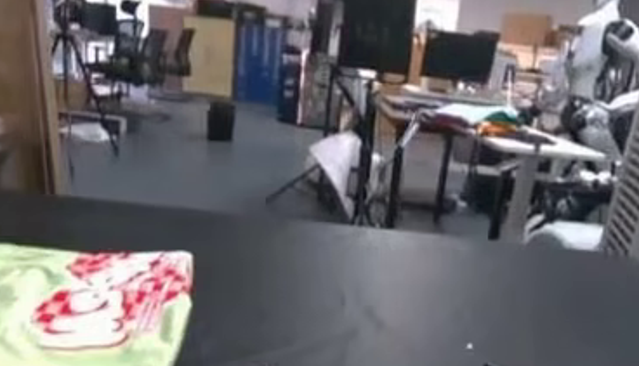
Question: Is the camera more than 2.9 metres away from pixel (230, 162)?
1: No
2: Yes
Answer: 2

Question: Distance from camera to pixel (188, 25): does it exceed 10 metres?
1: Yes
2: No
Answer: 2

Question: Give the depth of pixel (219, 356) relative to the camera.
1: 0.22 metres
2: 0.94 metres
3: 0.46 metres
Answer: 3

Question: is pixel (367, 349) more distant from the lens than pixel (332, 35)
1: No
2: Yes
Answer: 1

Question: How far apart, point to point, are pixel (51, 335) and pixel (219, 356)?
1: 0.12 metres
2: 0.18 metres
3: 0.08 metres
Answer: 1

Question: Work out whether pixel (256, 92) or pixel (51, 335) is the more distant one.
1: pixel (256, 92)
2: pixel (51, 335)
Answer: 1

